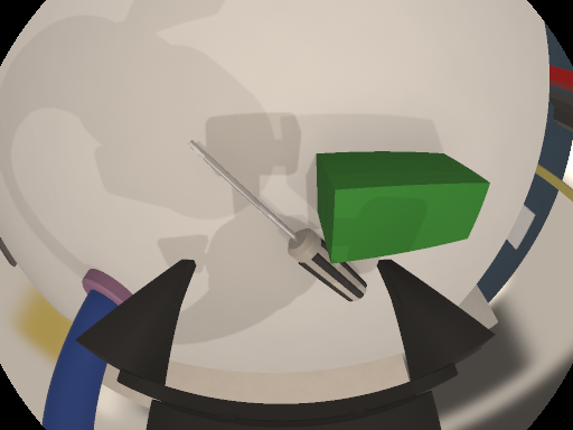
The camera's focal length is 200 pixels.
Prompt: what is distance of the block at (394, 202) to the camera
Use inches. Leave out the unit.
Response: 3

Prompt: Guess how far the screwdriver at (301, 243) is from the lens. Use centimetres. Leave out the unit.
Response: 11

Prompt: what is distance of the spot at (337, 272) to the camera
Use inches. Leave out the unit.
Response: 5

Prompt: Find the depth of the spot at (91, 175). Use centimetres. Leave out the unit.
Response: 9

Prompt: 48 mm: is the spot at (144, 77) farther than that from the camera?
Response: Yes.

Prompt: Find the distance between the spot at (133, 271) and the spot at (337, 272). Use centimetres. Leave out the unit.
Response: 19

